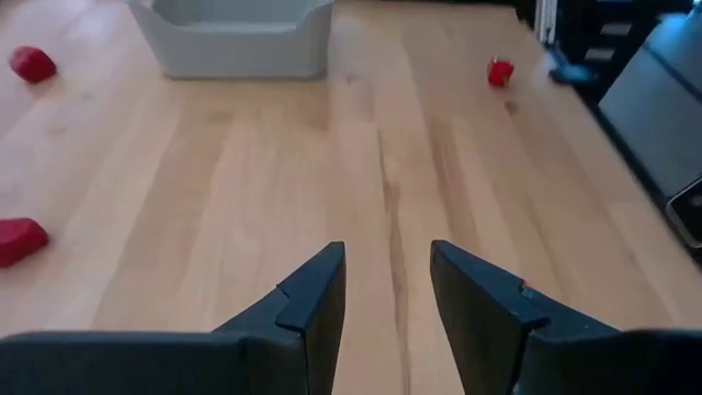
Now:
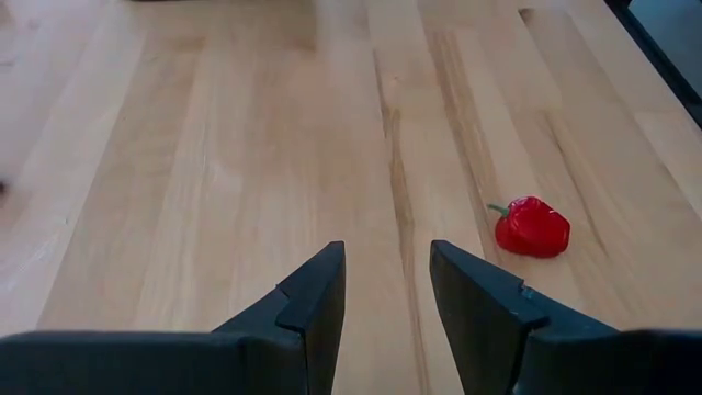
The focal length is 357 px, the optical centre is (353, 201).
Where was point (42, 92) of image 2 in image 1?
[90, 155]
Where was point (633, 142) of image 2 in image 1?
[603, 226]
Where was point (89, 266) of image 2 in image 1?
[119, 315]
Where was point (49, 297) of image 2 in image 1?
hidden
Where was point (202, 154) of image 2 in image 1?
[225, 218]
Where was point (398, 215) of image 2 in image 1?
[394, 284]
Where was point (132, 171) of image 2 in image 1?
[162, 231]
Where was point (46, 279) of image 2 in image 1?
[80, 326]
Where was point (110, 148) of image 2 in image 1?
[145, 209]
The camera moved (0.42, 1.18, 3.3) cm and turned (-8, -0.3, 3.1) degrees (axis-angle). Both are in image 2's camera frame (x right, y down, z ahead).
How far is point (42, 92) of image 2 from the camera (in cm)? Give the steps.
Match in image 1: (90, 155)
Lens distortion: small
Corrected for the turn = (90, 155) rotated by (8, 0.3, -3.1) degrees = (83, 118)
Shift in x = 83 - 42 = 41 px
Pixels from centre = 83 - 353 = -270 px
Depth = (focal length * move right - pixels from centre * move ahead) / shift = (357 * 0.42 - (-270) * 3.3) / 41 = (149.94 - (-891)) / 41 = 1040.94 / 41 = 25.4 cm
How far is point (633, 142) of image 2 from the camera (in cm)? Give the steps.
Match in image 1: (603, 226)
Lens distortion: small
Corrected for the turn = (603, 226) rotated by (8, 0.3, -3.1) degrees = (606, 162)
Shift in x = 606 - 633 = -27 px
Pixels from centre = 606 - 353 = 253 px
Depth = (focal length * move right - pixels from centre * move ahead) / shift = (357 * 0.42 - 253 * 3.3) / (-27) = (149.94 - 834.9) / (-27) = -684.96 / (-27) = 25.4 cm
